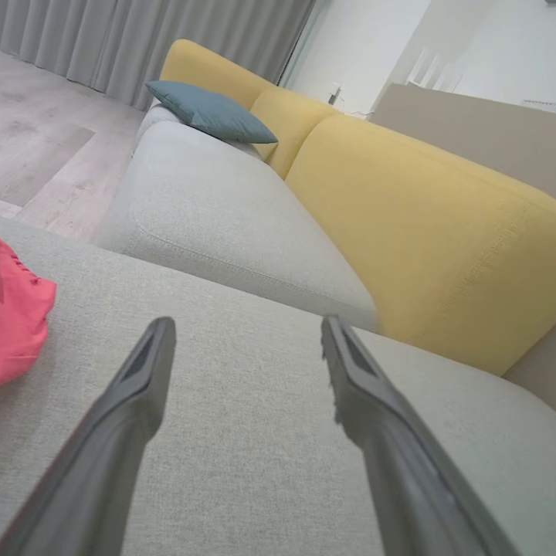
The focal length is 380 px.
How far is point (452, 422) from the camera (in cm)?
42.5
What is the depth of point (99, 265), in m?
0.404
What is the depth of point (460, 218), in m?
0.735
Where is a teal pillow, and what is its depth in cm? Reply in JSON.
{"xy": [205, 109], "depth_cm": 159.3}
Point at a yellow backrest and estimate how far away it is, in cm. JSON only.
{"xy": [466, 249], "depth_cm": 70.6}
